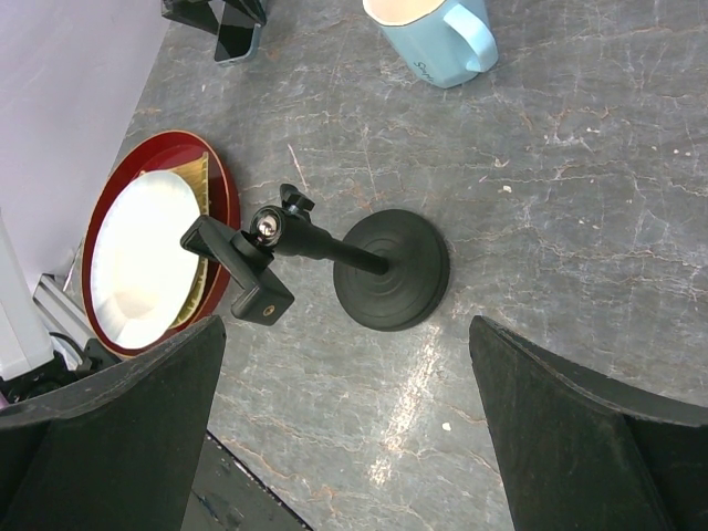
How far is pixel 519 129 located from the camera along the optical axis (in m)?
0.366

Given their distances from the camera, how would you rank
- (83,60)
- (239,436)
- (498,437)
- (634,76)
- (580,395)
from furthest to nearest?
(83,60) > (239,436) > (634,76) > (498,437) > (580,395)

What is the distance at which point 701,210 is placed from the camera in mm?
292

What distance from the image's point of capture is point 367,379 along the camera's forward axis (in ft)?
1.297

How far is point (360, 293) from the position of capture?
39.7 cm

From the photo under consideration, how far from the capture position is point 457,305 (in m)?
0.366

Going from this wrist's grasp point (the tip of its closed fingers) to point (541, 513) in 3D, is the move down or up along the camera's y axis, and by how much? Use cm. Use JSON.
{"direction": "down", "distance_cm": 3.4}

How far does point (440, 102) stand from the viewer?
409mm

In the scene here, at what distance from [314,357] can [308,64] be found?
337 mm

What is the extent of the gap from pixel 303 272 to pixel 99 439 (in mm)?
380

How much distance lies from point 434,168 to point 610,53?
0.163m

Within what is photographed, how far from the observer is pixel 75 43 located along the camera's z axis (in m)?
0.653

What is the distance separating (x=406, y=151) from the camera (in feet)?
1.371

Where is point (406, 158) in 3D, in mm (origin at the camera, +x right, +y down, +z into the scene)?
(53, -103, 416)

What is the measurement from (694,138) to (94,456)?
38.6cm

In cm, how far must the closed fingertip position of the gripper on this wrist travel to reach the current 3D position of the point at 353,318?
25.5

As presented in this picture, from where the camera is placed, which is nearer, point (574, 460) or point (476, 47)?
point (574, 460)

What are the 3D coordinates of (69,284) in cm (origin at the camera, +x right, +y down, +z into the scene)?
(-45.7, 3.0, 69.3)

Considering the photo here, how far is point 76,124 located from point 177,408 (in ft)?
2.484

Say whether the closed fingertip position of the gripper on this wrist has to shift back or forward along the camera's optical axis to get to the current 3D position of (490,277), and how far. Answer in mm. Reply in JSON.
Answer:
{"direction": "forward", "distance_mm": 207}

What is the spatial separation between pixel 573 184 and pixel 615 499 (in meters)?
0.315

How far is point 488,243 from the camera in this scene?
0.362 metres

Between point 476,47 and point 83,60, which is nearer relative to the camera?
point 476,47

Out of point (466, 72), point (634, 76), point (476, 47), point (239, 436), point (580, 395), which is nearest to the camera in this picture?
point (580, 395)

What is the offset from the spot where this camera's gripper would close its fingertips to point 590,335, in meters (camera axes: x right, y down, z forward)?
(0.175, 0.030, 0.164)

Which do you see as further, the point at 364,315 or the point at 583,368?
the point at 364,315

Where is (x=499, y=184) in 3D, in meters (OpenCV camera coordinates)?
(0.125, -0.070, 0.366)
